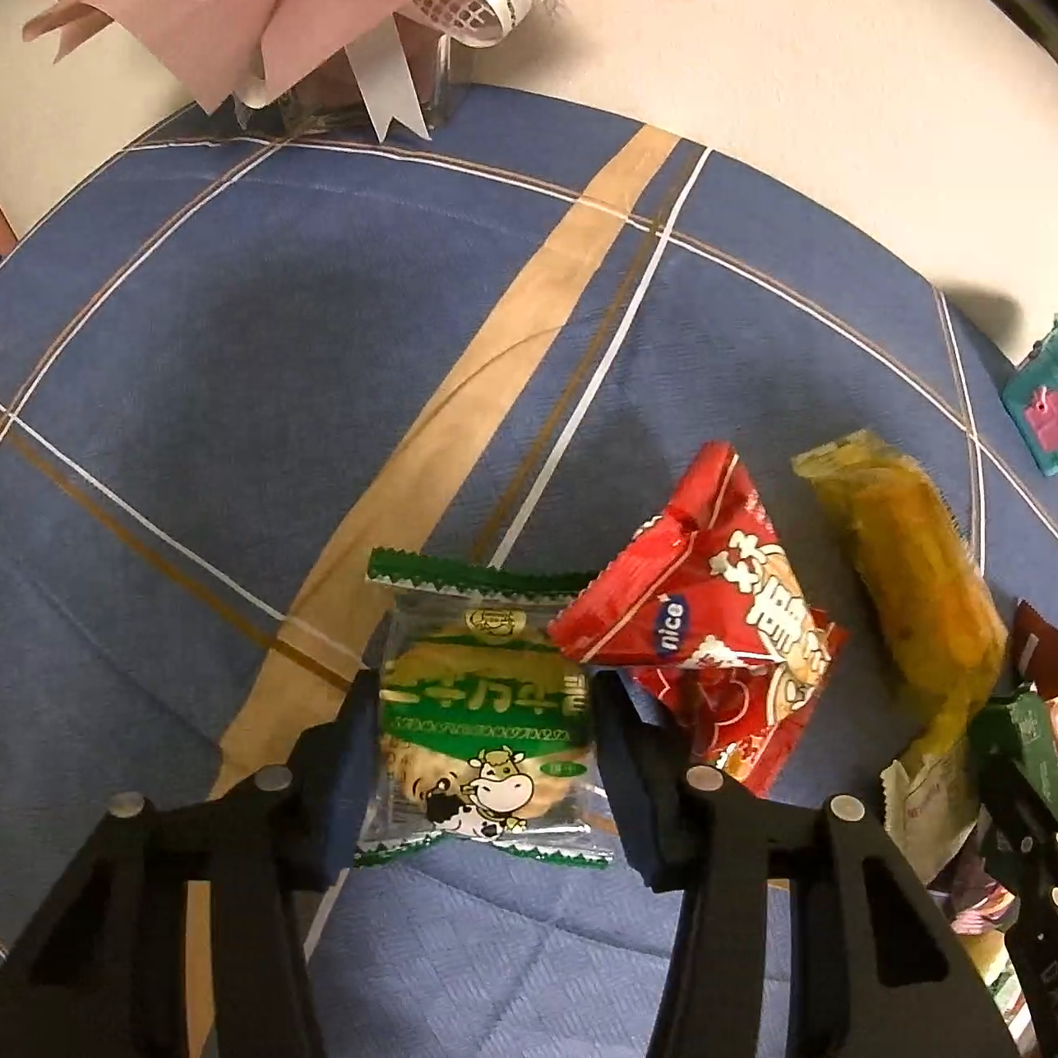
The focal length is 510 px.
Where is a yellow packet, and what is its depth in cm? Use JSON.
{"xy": [893, 543], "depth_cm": 11.7}
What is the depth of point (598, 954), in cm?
10.7
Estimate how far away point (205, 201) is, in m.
0.198
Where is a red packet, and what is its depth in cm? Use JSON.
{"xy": [701, 603], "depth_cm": 9.4}
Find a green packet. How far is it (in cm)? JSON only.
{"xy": [482, 707], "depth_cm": 10.6}
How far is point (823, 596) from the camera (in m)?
0.141
